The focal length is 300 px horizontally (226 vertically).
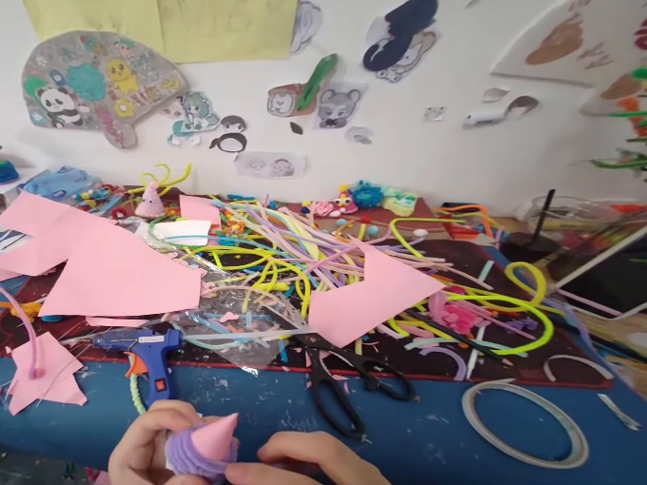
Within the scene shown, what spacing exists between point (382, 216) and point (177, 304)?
45.9 centimetres

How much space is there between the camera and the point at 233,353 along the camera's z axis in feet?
1.040

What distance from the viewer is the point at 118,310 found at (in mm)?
317

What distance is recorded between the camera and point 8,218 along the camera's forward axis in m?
0.406

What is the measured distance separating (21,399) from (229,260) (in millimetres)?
351

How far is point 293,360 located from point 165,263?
247 mm

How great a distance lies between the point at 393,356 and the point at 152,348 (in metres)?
0.271

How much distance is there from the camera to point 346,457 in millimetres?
150

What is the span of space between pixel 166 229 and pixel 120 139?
11.30 inches

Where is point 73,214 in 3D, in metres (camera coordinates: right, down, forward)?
(-0.445, -0.080, 0.445)

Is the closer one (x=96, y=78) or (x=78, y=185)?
(x=96, y=78)

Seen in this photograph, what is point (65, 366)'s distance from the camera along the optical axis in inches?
9.54

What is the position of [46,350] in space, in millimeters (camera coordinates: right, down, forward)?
(-304, 161, 244)

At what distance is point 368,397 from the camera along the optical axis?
0.323 meters

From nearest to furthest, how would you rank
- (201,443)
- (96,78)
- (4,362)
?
(201,443)
(4,362)
(96,78)

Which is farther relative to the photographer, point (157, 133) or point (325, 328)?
point (157, 133)

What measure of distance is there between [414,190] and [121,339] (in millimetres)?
655

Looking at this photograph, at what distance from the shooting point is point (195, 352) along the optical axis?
30.8cm

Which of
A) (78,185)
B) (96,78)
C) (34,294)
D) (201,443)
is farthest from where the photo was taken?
(78,185)

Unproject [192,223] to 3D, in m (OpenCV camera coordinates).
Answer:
(-0.225, -0.050, 0.501)

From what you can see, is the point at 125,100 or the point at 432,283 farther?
the point at 125,100

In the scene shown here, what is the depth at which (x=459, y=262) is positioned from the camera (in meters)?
0.570

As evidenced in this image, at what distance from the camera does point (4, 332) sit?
10.10 inches
